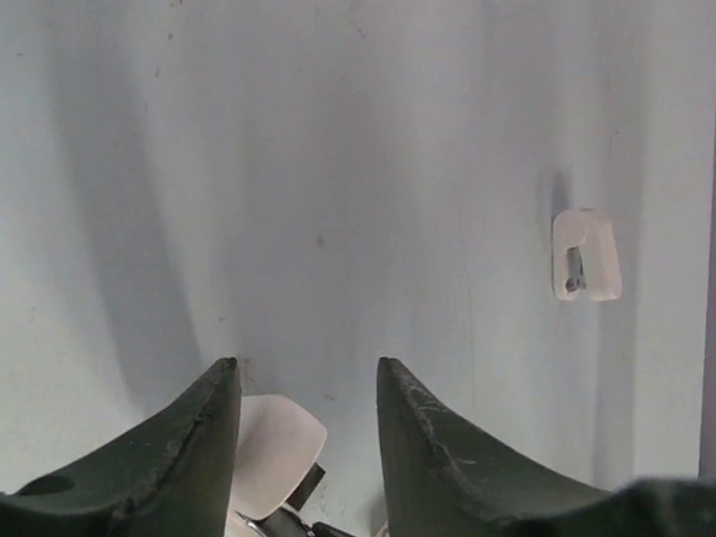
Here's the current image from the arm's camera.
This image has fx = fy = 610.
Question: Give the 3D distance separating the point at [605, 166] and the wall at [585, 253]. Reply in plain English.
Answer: Best guess: 10.6 centimetres.

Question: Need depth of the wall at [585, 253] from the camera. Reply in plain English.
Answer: Its depth is about 43.0 centimetres.

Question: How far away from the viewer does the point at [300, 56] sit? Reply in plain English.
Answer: Roughly 27.9 centimetres from the viewpoint.

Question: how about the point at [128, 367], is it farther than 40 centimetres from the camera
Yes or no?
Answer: no

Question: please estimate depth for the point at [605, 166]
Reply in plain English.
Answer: Looks like 49.7 centimetres.

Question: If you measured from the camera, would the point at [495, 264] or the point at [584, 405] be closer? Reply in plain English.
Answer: The point at [495, 264] is closest.

